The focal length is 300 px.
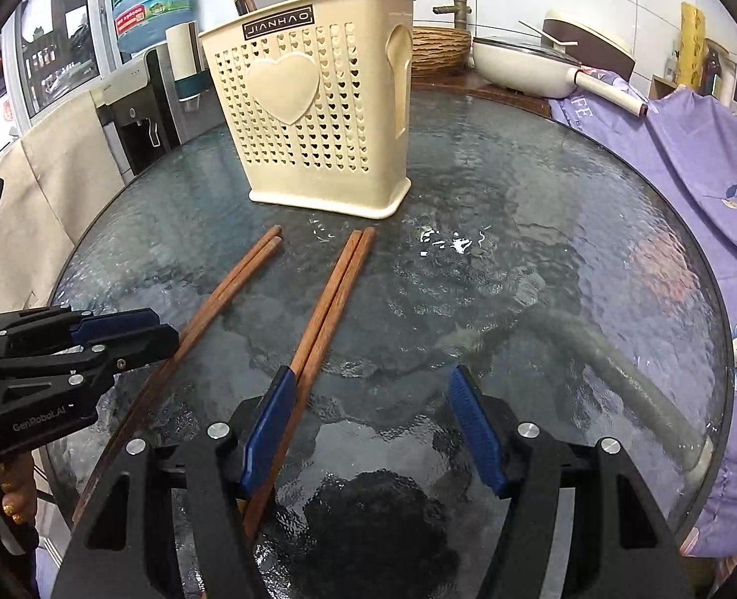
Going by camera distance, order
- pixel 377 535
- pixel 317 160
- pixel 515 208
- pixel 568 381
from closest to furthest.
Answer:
pixel 377 535, pixel 568 381, pixel 317 160, pixel 515 208

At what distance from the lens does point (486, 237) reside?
194mm

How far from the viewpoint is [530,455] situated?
6.4cm

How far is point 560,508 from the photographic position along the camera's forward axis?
85mm

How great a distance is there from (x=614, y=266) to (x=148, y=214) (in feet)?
1.475

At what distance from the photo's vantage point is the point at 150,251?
8.59 inches

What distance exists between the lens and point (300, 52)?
0.128 m

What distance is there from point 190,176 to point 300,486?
369 millimetres

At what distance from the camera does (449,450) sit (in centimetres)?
11.1

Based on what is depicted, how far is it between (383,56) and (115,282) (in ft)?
0.878

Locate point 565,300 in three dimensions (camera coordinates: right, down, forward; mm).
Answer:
(118, 1, 155)

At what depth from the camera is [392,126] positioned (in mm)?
168

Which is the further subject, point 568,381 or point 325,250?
point 325,250

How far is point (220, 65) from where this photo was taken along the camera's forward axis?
146mm

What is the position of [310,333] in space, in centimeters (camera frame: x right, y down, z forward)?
(-2.8, 1.7, 14.7)

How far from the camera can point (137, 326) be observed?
0.440 ft

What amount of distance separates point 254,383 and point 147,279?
144 millimetres

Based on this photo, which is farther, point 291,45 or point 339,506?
point 291,45

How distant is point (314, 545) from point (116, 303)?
0.221 metres

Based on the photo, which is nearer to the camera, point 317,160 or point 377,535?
point 377,535

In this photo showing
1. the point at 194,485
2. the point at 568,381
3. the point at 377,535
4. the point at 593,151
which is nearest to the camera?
the point at 194,485

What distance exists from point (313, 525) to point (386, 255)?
0.503 ft

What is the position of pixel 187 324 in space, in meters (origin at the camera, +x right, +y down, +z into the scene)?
(-0.105, 0.015, 0.154)
